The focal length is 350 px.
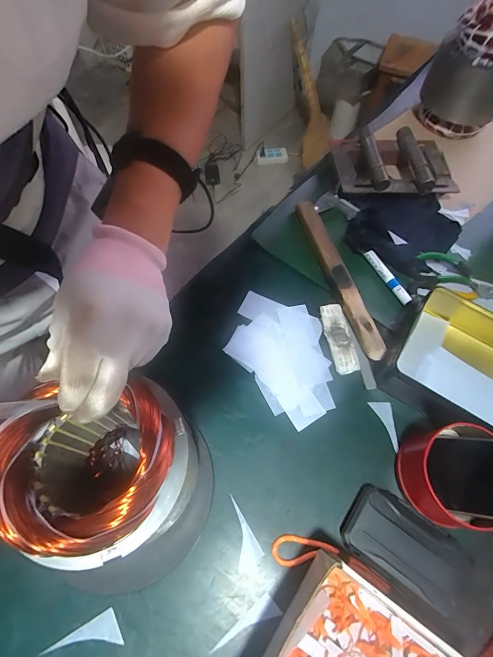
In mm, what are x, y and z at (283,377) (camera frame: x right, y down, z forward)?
(50, 66, 462)

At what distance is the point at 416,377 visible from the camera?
0.40 meters

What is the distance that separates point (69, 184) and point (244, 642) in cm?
54.1

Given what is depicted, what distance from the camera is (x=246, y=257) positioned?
1.769 ft

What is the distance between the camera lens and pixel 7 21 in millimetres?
167

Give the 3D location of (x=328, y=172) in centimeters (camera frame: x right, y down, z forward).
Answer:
(14.4, -27.6, 61.0)

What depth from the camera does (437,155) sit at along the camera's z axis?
2.018ft

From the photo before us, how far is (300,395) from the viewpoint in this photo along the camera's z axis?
45.2 cm

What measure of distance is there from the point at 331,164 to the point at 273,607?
0.64 m

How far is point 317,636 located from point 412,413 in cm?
26.6

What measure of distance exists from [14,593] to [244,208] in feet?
4.89

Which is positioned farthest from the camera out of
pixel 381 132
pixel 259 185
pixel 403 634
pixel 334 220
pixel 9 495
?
pixel 259 185

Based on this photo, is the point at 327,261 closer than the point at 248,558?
No

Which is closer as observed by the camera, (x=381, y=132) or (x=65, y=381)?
(x=65, y=381)

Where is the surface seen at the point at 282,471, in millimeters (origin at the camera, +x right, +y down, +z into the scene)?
(43, 171, 414)

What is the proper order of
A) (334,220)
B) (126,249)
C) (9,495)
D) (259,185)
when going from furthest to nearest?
(259,185) > (334,220) > (126,249) > (9,495)

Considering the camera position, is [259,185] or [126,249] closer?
[126,249]

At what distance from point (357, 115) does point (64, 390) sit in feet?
5.80

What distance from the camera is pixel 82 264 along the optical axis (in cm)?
26.3

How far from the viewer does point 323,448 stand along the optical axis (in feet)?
1.40

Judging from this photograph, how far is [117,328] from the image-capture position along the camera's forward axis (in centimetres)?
24.1

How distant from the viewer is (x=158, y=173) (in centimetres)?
29.8

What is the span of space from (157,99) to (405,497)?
1.575ft
